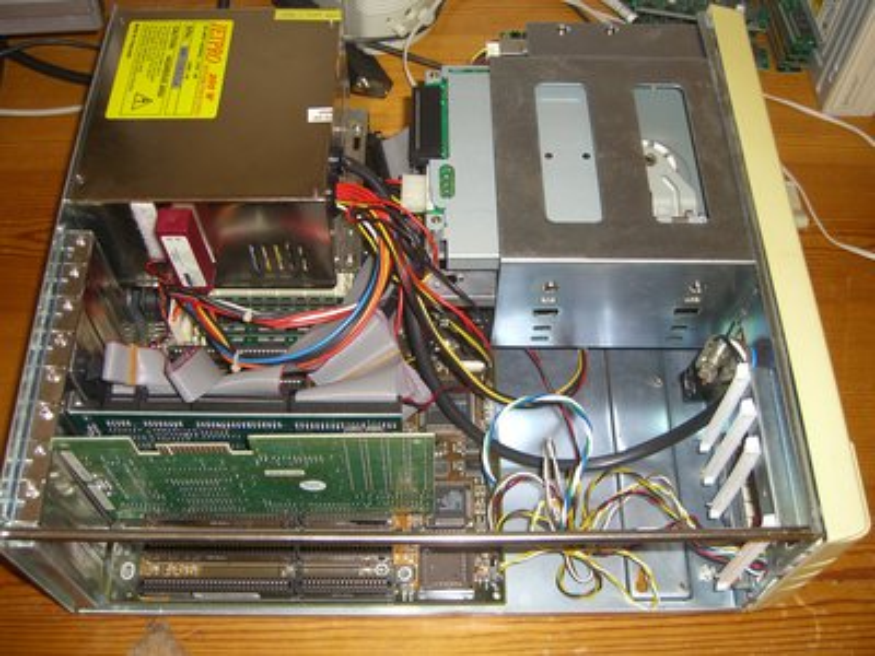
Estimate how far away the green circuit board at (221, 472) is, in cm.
49.9
